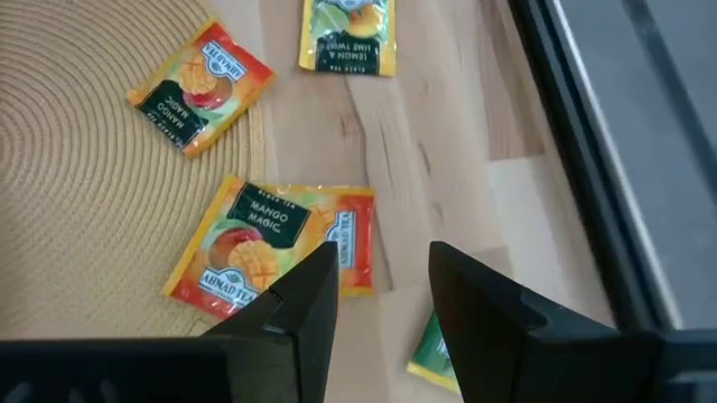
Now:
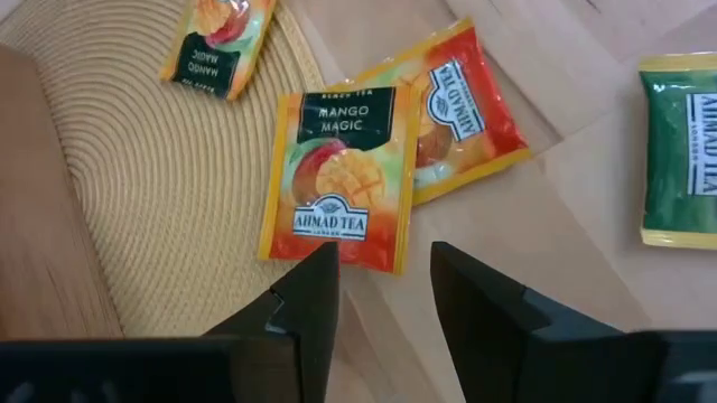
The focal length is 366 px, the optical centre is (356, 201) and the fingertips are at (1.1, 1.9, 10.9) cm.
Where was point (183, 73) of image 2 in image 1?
[150, 108]
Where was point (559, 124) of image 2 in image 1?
[395, 280]
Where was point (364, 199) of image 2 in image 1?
[260, 282]
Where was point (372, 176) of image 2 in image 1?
[271, 268]
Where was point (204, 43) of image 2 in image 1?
[181, 96]
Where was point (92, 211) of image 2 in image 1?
out of view
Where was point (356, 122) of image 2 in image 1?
[275, 224]
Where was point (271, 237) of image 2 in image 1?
[178, 280]
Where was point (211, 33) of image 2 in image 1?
[190, 92]
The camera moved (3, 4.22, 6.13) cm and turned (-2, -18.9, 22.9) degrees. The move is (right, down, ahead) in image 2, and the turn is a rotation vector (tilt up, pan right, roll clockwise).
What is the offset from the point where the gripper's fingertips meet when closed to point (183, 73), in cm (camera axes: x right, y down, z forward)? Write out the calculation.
Same point in image 1: (150, 108)
Lens distortion: small
With the camera's turn undone = (150, 108) rotated by (2, 18.9, -22.9) degrees = (266, 162)
Shift in y = 162 - 73 = 89 px
Pixels from centre = 162 - 201 = -39 px
Depth = (focal length * move down - pixels from centre * move ahead) / shift = (366 * 4.22 - (-39) * 6.13) / 89 = (1544.52 - (-239.07)) / 89 = 1783.59 / 89 = 20.0 cm
Right of the camera: about -9.6 cm
Down from the camera: about -7.1 cm
Offset = (right, down, depth) - fingertips = (-9.6, -7.1, 20.0) - (1.1, 1.9, 10.9) = (-10.7, -9.0, 9.1) cm
If I closed now, would that point be between the fingertips? no
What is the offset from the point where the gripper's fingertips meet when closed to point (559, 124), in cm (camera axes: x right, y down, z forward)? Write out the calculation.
Same point in image 1: (395, 280)
Lens distortion: small
With the camera's turn undone = (395, 280) rotated by (2, 18.9, -22.9) degrees = (552, 226)
Shift in y = 226 - 124 = 102 px
Pixels from centre = 226 - 201 = 25 px
Depth = (focal length * move down - pixels from centre * move ahead) / shift = (366 * 4.22 - 25 * 6.13) / 102 = (1544.52 - 153.25) / 102 = 1391.27 / 102 = 13.6 cm
Right of the camera = (x - centre x) * depth / focal length = (559 - 356) * 13.6 / 366 = 7.5 cm
Down from the camera = (y - centre y) * depth / focal length = (124 - 201) * 13.6 / 366 = -2.9 cm
Offset = (right, down, depth) - fingertips = (7.5, -2.9, 13.6) - (1.1, 1.9, 10.9) = (6.4, -4.8, 2.7) cm
If I closed now, would that point be between the fingertips? no
